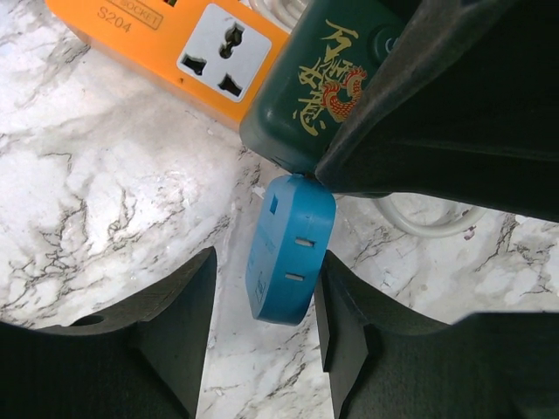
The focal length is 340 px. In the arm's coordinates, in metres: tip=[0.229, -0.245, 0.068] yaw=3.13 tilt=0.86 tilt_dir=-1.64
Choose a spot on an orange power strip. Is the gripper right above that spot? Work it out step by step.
Orange power strip: pixel (210, 52)
Going straight down, the gripper lands at: (266, 257)
Error right in the image ≈ -0.026 m
Error up in the image ≈ 0.094 m
Image right, in the arm's axes = (cos(yaw), sin(yaw)) = (cos(3.13), sin(3.13)) = (-1.000, 0.012)
Image up, in the arm's axes = (-sin(yaw), cos(yaw)) = (-0.012, -1.000)
Move = error right · image right + error up · image up = -0.026 · (-1.000, 0.012) + 0.094 · (-0.012, -1.000) = (0.025, -0.094) m
Target = tip + move = (0.229, -0.245) + (0.025, -0.094) = (0.254, -0.339) m
Length of the move = √(0.025² + (-0.094)²) = 0.097 m
Lined up (within 0.02 m)? 0.097 ≥ 0.02, so no
